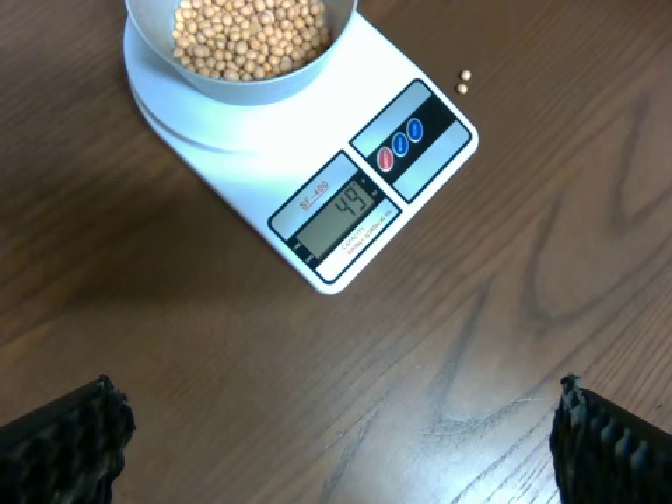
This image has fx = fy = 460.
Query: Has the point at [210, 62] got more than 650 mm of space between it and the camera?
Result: No
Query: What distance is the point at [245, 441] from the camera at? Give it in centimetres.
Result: 27.2 cm
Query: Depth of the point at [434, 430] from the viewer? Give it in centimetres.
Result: 28.1 cm
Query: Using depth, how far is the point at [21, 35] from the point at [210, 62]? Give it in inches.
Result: 6.0 in
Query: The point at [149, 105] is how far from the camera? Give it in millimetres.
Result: 264 mm
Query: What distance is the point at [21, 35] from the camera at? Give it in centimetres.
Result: 30.8 cm
